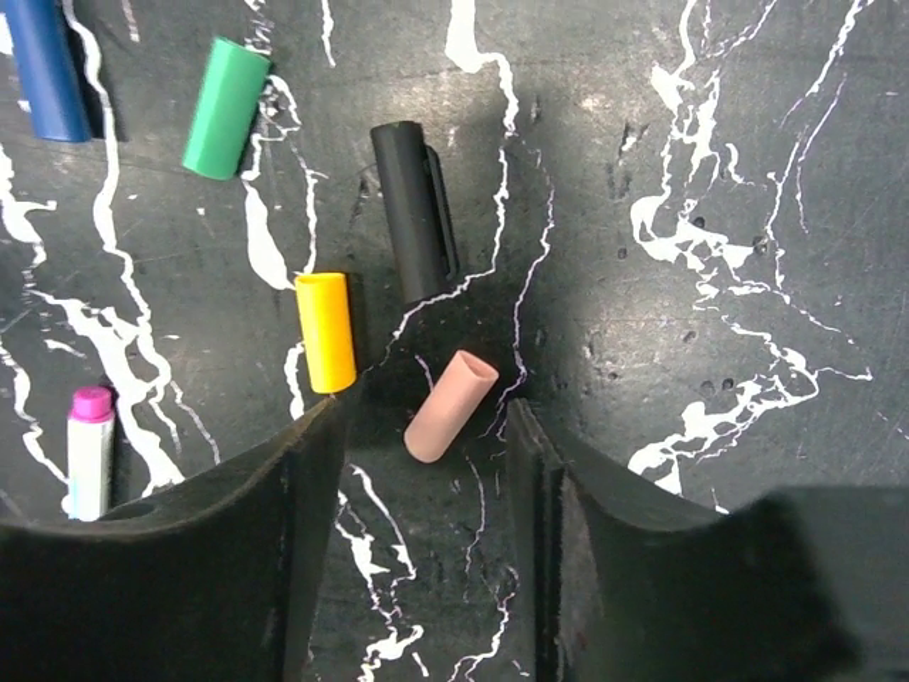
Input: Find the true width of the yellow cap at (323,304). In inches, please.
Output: 0.5in
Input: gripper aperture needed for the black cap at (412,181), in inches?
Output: 0.6in
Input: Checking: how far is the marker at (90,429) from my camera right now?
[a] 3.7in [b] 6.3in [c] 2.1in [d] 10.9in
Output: b
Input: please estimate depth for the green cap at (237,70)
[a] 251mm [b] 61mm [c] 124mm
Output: c
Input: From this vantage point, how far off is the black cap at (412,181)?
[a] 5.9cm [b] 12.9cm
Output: b
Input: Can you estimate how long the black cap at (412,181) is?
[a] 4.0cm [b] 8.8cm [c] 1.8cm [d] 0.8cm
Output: a
